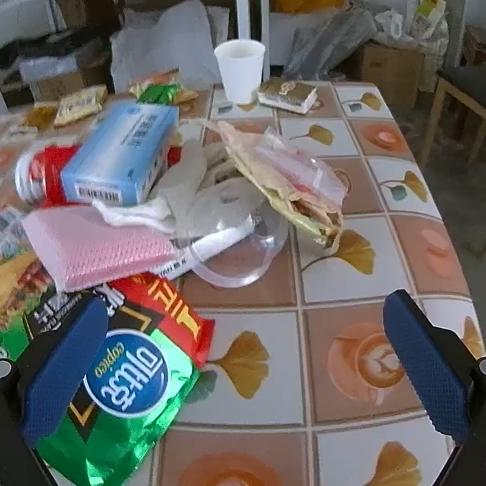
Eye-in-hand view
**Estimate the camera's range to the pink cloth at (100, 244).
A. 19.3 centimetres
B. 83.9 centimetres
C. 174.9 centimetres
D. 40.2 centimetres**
A. 19.3 centimetres

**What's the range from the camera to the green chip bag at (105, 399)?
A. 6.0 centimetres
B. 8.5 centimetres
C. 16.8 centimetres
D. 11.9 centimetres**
C. 16.8 centimetres

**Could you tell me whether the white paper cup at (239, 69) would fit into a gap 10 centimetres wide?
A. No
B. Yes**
B. Yes

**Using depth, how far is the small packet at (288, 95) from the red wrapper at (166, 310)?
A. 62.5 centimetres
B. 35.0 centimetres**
B. 35.0 centimetres

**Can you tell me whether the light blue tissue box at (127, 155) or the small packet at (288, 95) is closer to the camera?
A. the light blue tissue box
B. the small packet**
A. the light blue tissue box

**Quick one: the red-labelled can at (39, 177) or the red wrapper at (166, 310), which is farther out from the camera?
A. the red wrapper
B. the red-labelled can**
B. the red-labelled can

